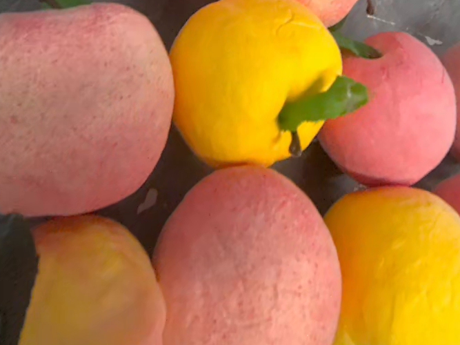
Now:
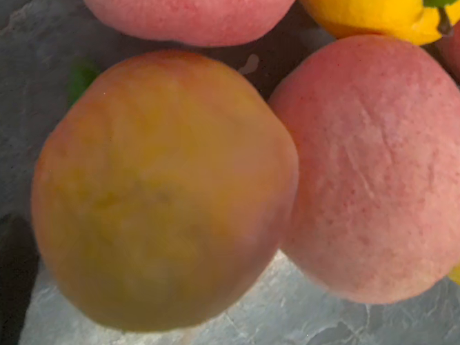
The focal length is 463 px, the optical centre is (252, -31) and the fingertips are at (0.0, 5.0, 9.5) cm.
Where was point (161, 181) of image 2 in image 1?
out of view
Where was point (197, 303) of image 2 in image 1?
out of view
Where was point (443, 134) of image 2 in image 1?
[285, 254]
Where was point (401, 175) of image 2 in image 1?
[251, 299]
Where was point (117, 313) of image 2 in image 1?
out of view
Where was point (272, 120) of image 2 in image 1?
[140, 271]
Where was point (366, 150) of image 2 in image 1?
[223, 282]
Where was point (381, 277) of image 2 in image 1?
out of view
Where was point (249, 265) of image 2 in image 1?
out of view
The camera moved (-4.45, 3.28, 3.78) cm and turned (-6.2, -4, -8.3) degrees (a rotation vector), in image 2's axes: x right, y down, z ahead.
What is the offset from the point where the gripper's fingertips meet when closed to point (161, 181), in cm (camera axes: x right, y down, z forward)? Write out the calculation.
In image 1: out of view, so can't triangulate
Depth ≈ 10.7 cm
Right of the camera ≈ -2.1 cm
Down from the camera ≈ 4.6 cm
From the fingertips = (right, down, depth) − fingertips = (-2.1, 4.6, 10.7) − (0.0, 5.0, 9.5) = (-2.1, -0.4, 1.2) cm
Between the fingers? maybe
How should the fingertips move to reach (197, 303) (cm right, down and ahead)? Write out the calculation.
In image 1: out of view, so can't triangulate
Depth ≈ 10.7 cm
Right of the camera ≈ -1.3 cm
Down from the camera ≈ 7.2 cm
From the fingertips = (right, down, depth) − fingertips = (-1.3, 7.2, 10.7) − (0.0, 5.0, 9.5) = (-1.3, 2.2, 1.2) cm
Between the fingers? no
